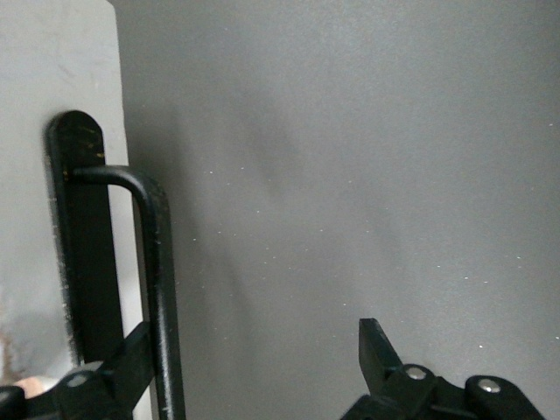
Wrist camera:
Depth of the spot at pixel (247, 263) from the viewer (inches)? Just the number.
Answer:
11.5
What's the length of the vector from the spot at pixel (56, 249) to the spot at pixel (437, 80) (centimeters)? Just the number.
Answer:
26.2
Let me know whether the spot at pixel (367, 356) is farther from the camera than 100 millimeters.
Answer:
yes
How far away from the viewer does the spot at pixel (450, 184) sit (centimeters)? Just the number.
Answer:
26.1
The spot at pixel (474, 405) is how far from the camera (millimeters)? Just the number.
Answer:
94
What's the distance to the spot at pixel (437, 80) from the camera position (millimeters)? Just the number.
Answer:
250
